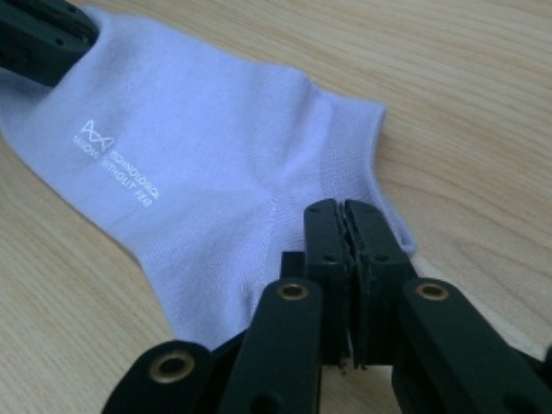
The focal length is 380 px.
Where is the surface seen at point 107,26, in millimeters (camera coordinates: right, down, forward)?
(-71, -77, 165)

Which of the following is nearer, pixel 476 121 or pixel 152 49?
pixel 476 121

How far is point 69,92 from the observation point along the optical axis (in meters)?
0.149

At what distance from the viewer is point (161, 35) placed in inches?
6.59

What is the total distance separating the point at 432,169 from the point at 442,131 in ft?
0.054

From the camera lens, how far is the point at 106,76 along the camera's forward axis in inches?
5.95

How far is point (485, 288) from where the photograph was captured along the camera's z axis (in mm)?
105

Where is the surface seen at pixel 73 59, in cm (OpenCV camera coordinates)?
(-7.9, -5.8, 15.4)

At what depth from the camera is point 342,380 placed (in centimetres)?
9.5

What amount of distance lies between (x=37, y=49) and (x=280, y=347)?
0.154 metres

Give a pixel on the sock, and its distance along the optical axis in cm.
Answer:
(200, 199), 11.2 cm

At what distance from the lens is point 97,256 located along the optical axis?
134 millimetres

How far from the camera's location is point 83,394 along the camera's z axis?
0.114m

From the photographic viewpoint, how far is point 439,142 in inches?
5.07

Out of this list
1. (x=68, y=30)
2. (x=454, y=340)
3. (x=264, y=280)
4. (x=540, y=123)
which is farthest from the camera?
(x=68, y=30)

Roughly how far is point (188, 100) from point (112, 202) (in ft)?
0.152

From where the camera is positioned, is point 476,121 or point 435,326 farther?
point 476,121

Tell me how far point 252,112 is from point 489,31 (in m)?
0.105
